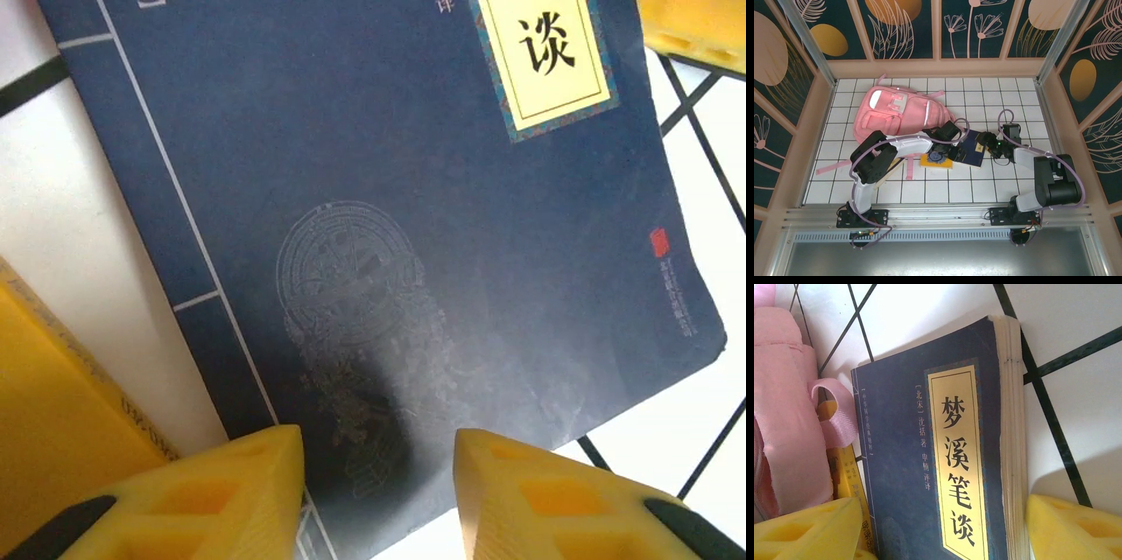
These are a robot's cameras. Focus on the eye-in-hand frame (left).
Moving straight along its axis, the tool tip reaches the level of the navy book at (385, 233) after 3 cm.
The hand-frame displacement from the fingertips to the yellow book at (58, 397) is 5 cm to the left, 2 cm up and 1 cm back.
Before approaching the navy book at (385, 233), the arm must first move 0 cm to the right and 4 cm up.
